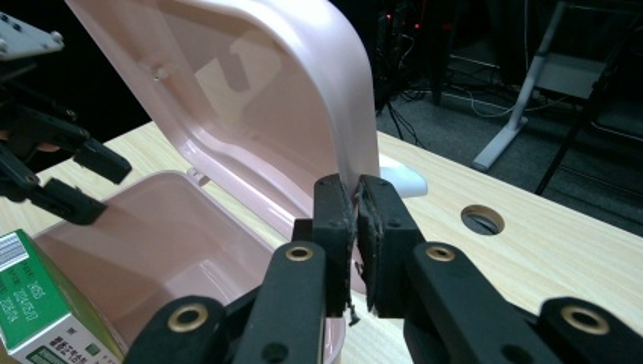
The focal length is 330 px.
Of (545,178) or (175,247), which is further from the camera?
(545,178)

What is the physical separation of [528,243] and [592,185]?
1.266m

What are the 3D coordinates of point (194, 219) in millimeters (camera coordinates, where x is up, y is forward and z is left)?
(-37, 323, 124)

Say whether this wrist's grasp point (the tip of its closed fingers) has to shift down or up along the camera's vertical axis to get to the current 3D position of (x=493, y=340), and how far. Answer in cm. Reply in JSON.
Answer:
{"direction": "down", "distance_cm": 1.7}

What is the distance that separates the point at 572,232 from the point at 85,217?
1.582 ft

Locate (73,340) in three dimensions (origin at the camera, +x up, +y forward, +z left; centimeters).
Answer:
(-8.9, 18.3, 13.9)

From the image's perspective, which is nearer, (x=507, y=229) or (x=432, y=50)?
(x=507, y=229)

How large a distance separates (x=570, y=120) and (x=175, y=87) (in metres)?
1.936

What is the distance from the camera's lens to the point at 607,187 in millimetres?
1291

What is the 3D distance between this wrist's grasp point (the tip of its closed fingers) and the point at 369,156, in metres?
0.018

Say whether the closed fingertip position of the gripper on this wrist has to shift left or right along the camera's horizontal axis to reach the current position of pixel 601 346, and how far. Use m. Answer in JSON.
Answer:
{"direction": "right", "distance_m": 0.033}

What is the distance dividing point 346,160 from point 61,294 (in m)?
0.190

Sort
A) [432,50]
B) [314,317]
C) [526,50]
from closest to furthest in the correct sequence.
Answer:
1. [314,317]
2. [526,50]
3. [432,50]

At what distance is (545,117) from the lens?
64.99 inches

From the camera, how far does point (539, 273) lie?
34.0cm

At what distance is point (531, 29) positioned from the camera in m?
1.449

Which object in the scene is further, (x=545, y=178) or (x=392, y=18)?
(x=392, y=18)

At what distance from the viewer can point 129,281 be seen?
313 millimetres

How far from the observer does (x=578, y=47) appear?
1.240 meters

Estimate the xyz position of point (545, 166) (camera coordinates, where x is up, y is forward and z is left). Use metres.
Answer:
(0.066, 1.406, -0.963)

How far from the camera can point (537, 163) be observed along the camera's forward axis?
1425 mm

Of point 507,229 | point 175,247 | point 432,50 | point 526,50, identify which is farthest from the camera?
point 432,50

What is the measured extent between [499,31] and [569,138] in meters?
0.920

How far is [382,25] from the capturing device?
175.4 centimetres

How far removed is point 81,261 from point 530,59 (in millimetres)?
1838

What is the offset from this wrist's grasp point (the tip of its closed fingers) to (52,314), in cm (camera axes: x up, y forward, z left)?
(-6.4, 6.1, 15.2)

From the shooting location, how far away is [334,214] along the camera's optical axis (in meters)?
0.083
